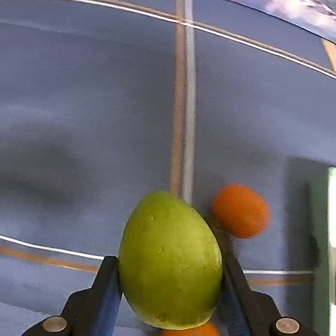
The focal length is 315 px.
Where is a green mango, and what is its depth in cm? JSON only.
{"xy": [170, 257], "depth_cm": 9.4}
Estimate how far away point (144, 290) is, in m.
0.09
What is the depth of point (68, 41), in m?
0.23
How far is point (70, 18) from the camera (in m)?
0.24
